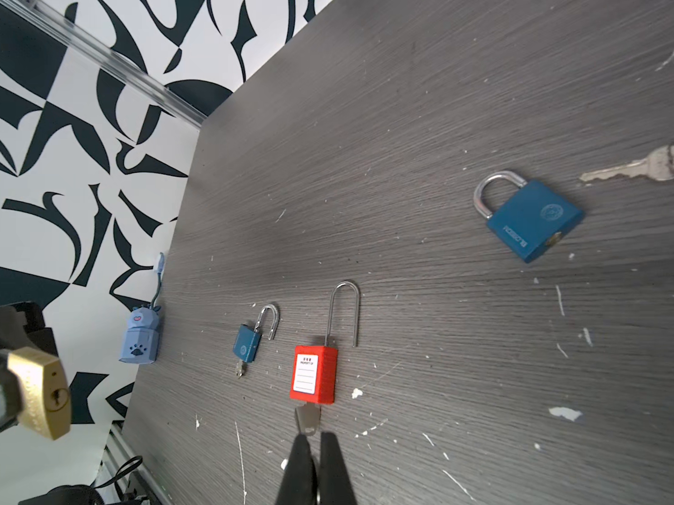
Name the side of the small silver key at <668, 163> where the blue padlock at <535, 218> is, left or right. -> Left
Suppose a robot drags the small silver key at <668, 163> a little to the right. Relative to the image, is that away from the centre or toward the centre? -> Away from the centre
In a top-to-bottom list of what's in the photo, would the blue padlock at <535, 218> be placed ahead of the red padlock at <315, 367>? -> Yes
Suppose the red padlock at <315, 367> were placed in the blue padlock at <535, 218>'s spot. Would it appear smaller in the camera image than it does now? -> No
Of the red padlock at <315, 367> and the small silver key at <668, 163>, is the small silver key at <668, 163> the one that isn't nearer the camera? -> No
